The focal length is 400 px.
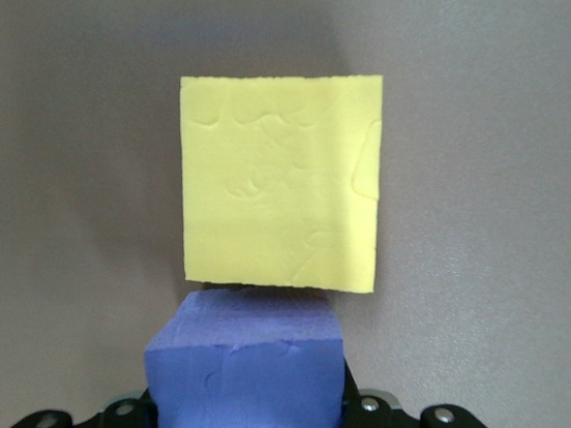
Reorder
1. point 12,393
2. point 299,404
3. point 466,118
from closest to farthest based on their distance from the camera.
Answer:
point 299,404 < point 466,118 < point 12,393

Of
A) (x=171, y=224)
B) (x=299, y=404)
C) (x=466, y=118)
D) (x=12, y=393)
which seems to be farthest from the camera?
(x=12, y=393)

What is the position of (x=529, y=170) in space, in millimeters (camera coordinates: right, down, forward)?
(101, -18, 164)

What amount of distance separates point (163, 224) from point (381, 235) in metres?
0.099

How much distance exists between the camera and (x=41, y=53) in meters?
0.188

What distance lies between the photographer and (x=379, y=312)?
7.01 inches

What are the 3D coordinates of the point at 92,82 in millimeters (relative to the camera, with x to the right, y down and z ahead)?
(-90, -61, 186)

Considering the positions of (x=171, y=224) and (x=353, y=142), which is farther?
(x=171, y=224)

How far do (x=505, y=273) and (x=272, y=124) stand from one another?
0.401ft

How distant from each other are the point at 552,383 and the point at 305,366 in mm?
130

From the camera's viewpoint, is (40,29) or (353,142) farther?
(40,29)

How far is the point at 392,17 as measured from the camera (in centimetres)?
16.6

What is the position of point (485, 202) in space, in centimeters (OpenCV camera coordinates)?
(8.4, -0.5, 16.8)

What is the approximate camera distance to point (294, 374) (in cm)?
11.1

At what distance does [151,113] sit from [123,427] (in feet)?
0.430

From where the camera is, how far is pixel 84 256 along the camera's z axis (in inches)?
7.65

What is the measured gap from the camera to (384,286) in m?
0.177

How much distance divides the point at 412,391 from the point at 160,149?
159mm

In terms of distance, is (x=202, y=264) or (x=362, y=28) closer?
(x=202, y=264)

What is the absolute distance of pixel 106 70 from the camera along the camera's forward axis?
0.605 ft

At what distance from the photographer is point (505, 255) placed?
169 millimetres

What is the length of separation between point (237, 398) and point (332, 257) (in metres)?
0.048

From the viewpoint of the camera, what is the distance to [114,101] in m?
0.185
